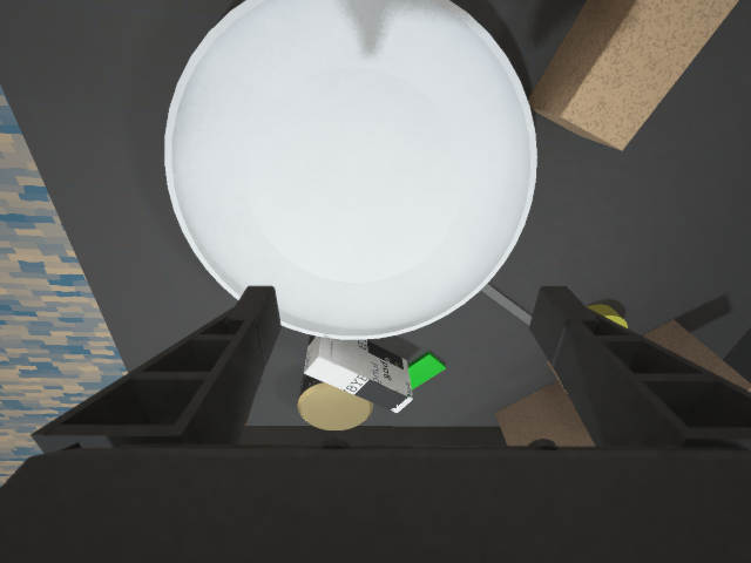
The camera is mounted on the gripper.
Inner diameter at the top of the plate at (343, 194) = 10in
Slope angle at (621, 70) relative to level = 0°
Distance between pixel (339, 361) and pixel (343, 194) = 6in
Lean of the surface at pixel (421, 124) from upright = 90°
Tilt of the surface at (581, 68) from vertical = 0°
